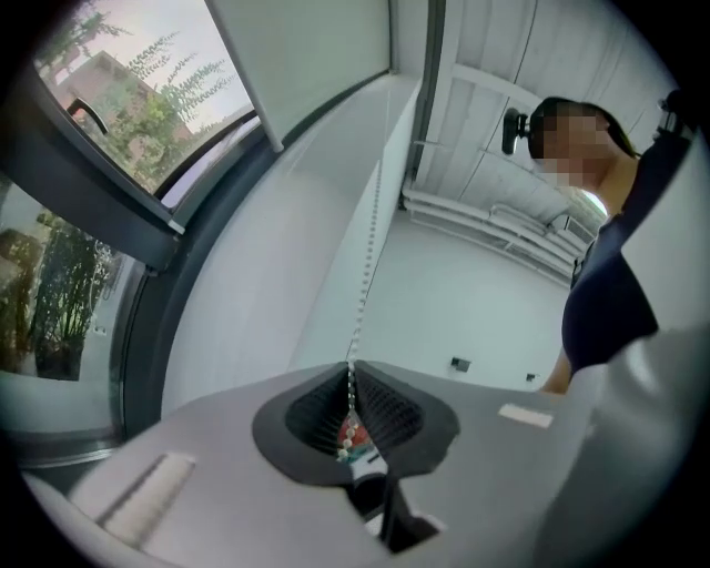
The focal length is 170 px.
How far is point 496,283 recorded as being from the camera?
1.67 m

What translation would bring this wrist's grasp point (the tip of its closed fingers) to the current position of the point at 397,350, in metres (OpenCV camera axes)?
(0.469, 0.639, 1.473)

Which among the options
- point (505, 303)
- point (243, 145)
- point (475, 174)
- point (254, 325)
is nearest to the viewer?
point (254, 325)

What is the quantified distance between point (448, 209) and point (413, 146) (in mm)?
766

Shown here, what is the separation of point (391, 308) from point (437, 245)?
0.97 metres

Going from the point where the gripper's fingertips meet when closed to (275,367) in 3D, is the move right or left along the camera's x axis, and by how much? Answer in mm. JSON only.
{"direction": "left", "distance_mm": 99}

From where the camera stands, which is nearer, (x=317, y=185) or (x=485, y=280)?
(x=317, y=185)

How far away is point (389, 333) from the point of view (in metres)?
1.64

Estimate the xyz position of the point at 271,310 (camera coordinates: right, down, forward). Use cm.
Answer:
(-10.3, 3.7, 20.4)

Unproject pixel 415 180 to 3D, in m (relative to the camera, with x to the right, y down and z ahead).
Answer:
(0.709, -1.104, 1.595)

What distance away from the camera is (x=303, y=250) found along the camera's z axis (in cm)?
22.6

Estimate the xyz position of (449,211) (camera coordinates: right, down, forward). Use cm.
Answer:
(111.0, -78.4, 162.9)

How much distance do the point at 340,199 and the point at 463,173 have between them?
2.02m

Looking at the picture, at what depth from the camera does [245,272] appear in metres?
0.23

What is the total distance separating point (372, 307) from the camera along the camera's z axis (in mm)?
1735

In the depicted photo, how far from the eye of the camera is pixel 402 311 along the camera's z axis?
1693 mm

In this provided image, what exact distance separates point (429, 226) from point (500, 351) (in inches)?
67.37

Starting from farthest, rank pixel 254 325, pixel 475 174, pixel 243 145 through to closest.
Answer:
pixel 475 174 → pixel 243 145 → pixel 254 325

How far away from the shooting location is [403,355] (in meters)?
1.56

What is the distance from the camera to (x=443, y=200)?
152.7 cm

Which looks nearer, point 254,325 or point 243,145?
point 254,325

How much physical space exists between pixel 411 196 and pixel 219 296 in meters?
1.87

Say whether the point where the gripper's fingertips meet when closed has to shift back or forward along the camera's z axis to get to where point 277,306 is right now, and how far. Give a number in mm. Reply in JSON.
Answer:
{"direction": "forward", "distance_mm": 95}

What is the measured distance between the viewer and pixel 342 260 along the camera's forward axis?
253 mm

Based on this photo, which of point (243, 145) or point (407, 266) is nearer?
point (243, 145)

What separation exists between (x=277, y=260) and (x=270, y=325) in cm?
9.1

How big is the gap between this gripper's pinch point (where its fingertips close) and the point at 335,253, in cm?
14.5
